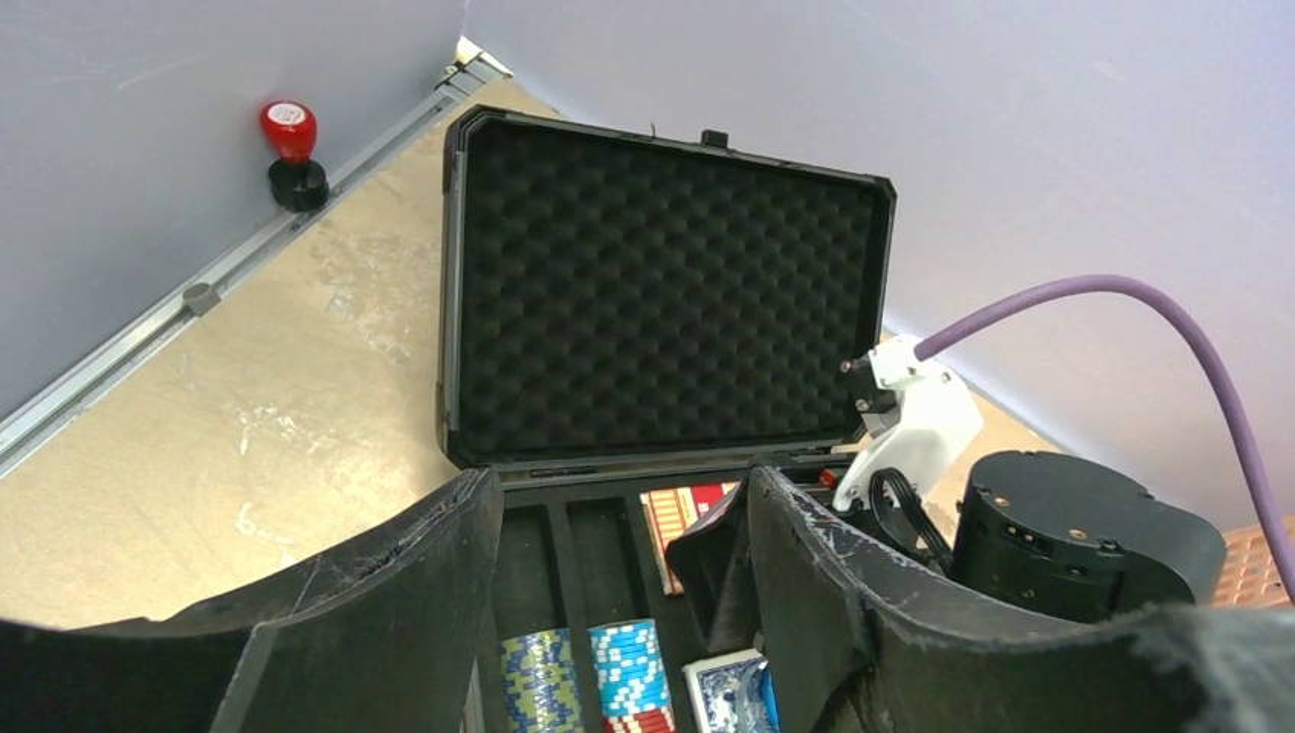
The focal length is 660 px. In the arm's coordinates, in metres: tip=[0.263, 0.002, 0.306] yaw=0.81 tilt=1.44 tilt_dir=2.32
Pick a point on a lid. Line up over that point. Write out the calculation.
Lid: at (666, 290)
Spot straight below the gripper: (433, 682)
Offset right in the picture ≈ 0.097 m
Offset up in the picture ≈ 0.239 m
Picture right, in the arm's axes = (cos(yaw), sin(yaw)) = (cos(0.81), sin(0.81)) = (0.689, 0.724)
Picture up, in the arm's axes = (-sin(yaw), cos(yaw)) = (-0.724, 0.689)
Move = offset right · picture right + offset up · picture up = 0.097 · (0.689, 0.724) + 0.239 · (-0.724, 0.689) = (-0.106, 0.235) m
Target = tip + move = (0.263, 0.002) + (-0.106, 0.235) = (0.157, 0.237) m
Distance to move = √((-0.106)² + 0.235²) = 0.258 m
Lined up to begin with (within 0.02 m)? 0.258 ≥ 0.02, so no
